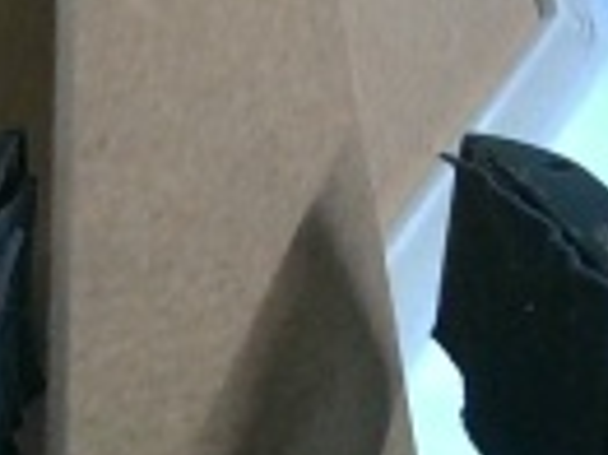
(1) Say the depth of the spot at (x=104, y=271).
A. 15.8 cm
B. 11.3 cm
C. 8.0 cm
Solution: C
(2) What depth does the camera see the spot at (x=234, y=308) at?
A. 8.8 cm
B. 17.2 cm
Solution: A
(3) Estimate the camera's range to the spot at (x=243, y=420).
A. 4.1 cm
B. 8.6 cm
C. 17.8 cm
D. 2.0 cm
Solution: B
